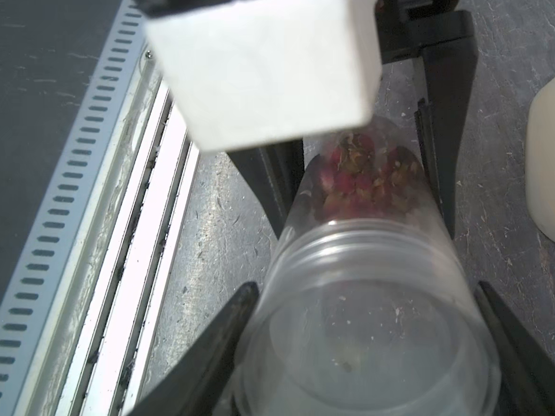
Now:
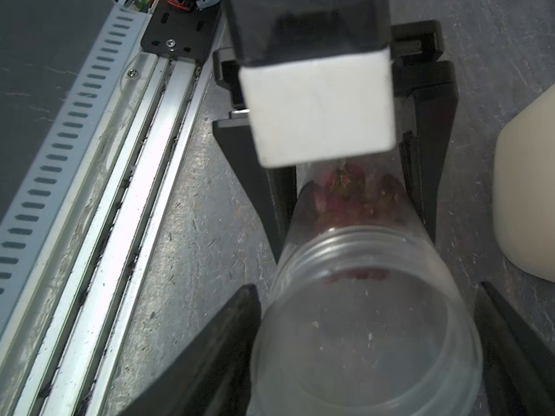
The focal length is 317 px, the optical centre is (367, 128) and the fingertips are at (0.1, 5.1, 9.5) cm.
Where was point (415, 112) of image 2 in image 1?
[426, 76]
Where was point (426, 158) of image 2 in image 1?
[440, 130]
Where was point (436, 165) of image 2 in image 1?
[453, 137]
